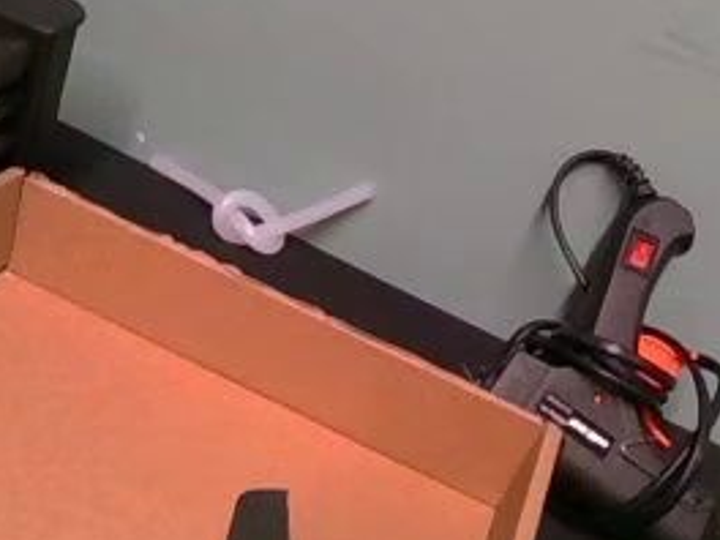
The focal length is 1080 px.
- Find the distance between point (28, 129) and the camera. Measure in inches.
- 14.5 inches
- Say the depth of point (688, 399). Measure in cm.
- 40.4 centimeters
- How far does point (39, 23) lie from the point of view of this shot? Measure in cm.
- 35.5 centimeters
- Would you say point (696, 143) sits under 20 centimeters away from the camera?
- no
